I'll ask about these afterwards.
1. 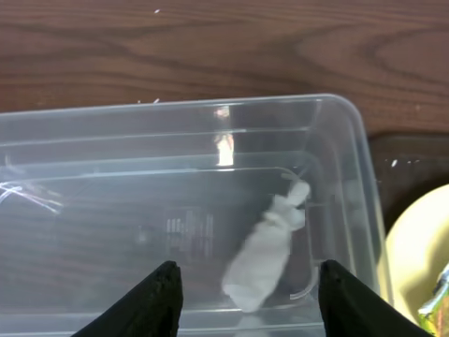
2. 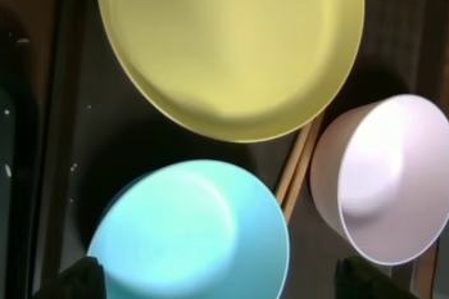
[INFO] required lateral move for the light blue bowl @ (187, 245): Left.
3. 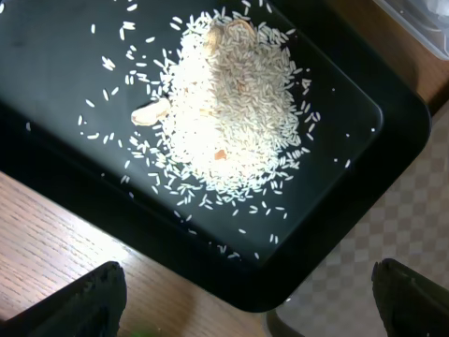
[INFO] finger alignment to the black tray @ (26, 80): Left: 142 millimeters, up: 38 millimeters.
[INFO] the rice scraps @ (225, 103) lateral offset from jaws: Left: 14 millimeters.
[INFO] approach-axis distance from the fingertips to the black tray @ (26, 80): 128 millimeters.
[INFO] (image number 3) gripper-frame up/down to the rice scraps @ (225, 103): Up: 21 millimeters.
